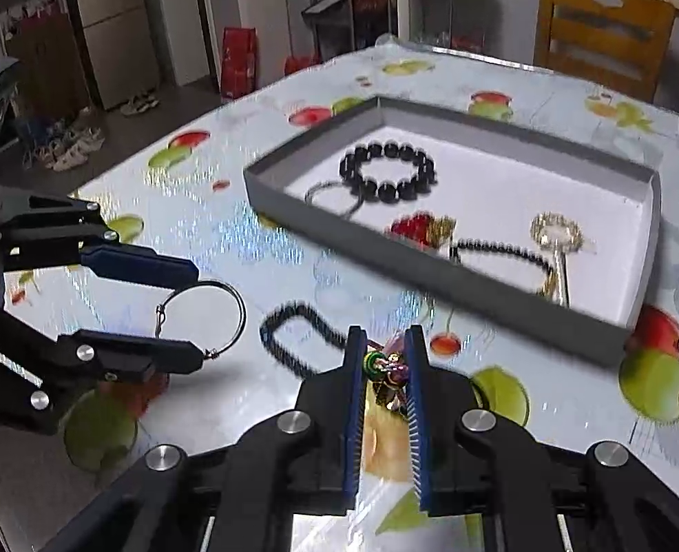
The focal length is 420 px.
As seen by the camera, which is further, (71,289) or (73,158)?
(73,158)

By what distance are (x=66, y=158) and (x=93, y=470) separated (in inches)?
109.17

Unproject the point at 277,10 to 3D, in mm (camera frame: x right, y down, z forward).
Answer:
(-413, -1591, 2198)

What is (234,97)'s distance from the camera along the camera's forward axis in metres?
2.302

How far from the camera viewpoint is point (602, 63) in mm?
960

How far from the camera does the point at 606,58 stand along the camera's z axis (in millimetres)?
928

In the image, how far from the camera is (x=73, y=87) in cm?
271.7

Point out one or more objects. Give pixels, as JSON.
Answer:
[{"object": "bangle", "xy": [242, 311]}]

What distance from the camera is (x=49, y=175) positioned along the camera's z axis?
2.196 m

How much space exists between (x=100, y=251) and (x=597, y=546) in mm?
213

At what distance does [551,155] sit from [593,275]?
13.7cm

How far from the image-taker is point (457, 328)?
240mm

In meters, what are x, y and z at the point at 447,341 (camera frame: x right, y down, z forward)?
(0.061, 0.038, 0.234)

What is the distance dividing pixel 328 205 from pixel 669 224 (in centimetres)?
29.4

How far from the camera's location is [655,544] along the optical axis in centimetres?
4.5

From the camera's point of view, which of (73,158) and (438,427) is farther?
(73,158)

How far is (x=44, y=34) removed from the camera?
231.0cm

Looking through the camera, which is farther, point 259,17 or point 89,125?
point 89,125
